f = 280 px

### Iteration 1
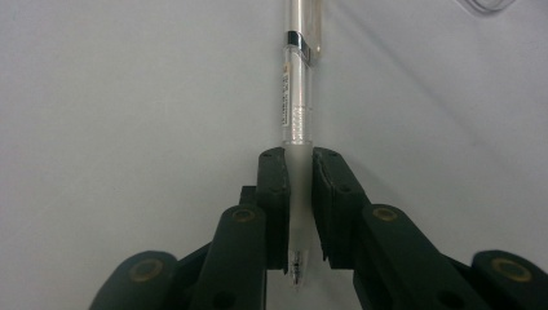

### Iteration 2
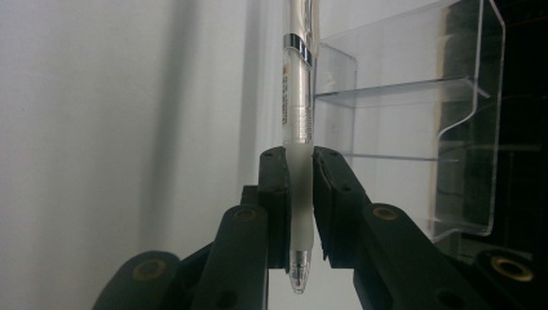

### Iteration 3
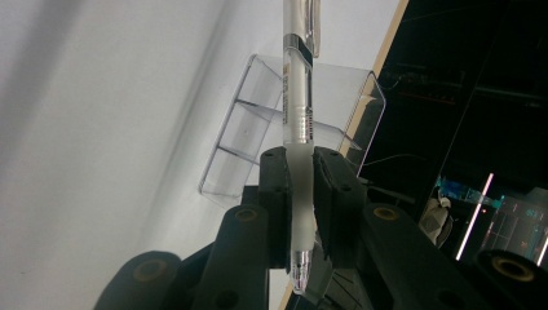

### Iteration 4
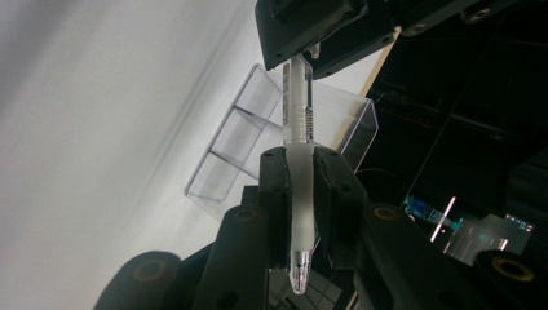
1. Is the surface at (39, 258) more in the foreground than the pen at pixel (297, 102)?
No
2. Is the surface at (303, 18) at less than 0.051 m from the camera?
No
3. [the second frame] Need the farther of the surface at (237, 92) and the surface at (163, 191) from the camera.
The surface at (237, 92)
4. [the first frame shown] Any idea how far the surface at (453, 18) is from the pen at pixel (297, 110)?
Around 0.077 m
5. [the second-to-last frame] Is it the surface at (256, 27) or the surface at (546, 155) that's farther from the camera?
The surface at (546, 155)
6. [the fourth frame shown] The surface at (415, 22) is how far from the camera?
Around 0.102 m
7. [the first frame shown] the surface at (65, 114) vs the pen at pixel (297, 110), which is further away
The surface at (65, 114)
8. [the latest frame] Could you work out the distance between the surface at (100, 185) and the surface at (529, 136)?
Around 2.137 m
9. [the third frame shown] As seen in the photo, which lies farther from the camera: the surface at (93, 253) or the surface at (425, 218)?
The surface at (425, 218)
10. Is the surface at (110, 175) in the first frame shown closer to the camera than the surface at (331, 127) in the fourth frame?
Yes
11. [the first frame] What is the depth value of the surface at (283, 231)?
Around 0.076 m
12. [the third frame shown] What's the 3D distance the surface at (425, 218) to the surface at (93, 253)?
Around 1.427 m
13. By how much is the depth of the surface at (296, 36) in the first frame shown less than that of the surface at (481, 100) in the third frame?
1.633 m
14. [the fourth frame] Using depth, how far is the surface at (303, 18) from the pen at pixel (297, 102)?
Around 0.026 m
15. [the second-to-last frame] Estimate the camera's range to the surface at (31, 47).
Around 0.124 m
